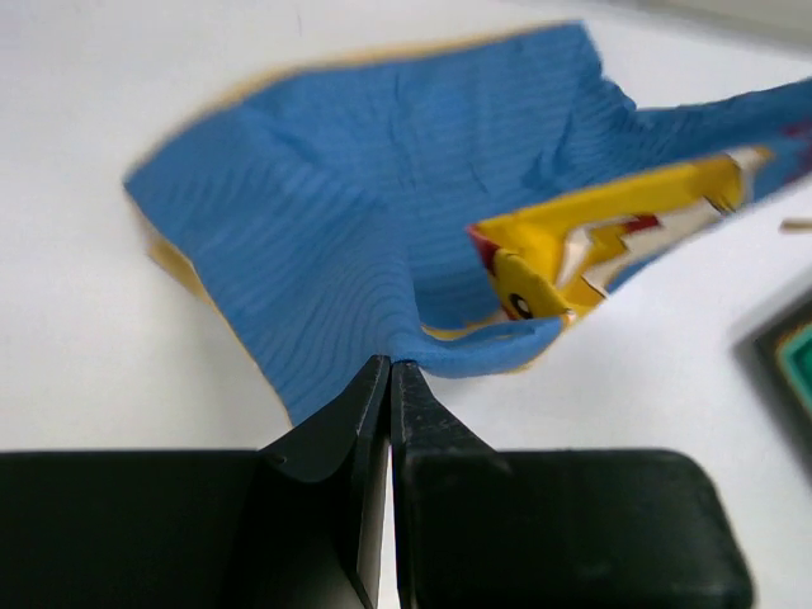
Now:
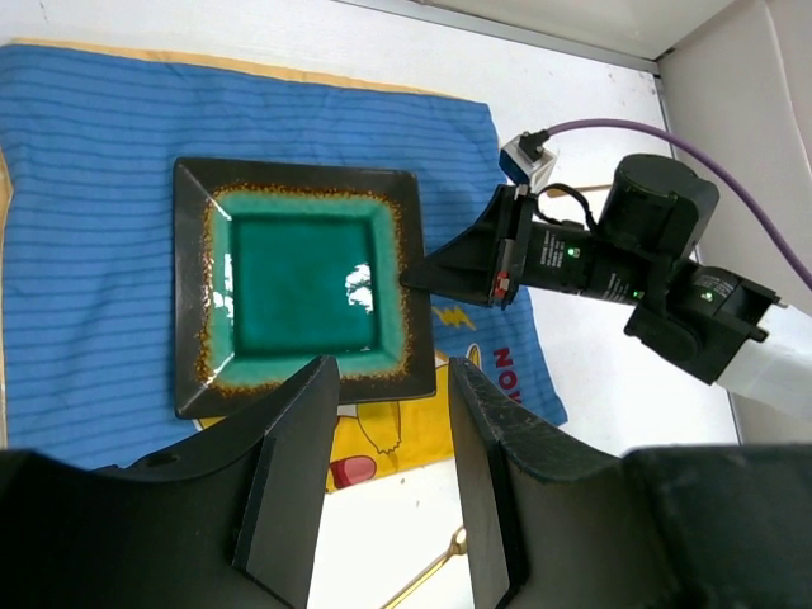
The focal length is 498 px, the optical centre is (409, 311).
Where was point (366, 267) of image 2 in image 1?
hidden
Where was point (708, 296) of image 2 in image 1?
moved
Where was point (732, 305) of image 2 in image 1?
moved
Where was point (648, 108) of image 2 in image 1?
out of view
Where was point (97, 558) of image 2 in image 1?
on the gripper
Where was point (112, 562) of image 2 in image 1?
on the gripper
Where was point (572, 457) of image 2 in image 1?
on the gripper
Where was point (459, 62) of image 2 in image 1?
[693, 58]
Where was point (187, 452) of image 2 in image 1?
on the gripper
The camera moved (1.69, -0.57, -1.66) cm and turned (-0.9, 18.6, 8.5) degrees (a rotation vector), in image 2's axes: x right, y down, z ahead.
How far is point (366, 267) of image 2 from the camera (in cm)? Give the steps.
Same point in image 1: hidden, so can't triangulate
Estimated depth ~ 44.2 cm
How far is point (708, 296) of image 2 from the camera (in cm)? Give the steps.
Same point in image 1: it moved, so can't triangulate
Estimated depth ~ 36.0 cm
